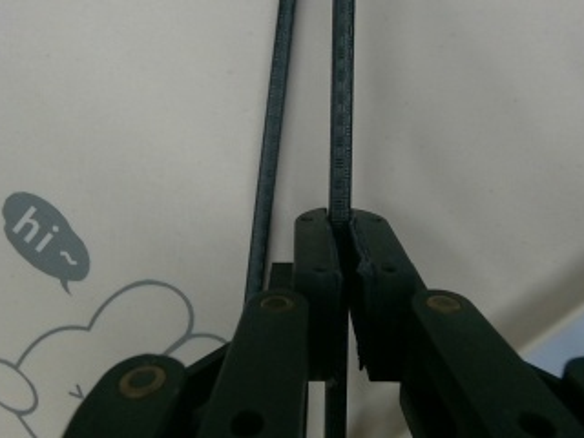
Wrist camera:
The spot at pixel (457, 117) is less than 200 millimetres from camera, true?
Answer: yep
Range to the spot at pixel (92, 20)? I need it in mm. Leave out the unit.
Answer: 114
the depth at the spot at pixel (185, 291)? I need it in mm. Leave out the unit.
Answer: 124
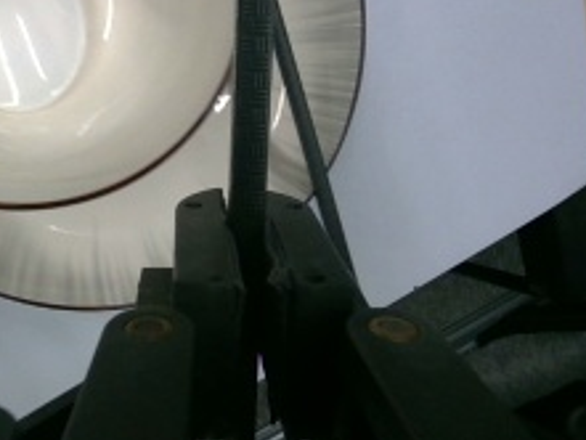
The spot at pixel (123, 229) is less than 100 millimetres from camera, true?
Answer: nope
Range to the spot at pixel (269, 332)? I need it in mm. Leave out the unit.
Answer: 83
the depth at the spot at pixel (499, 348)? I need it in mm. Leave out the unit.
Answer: 1284
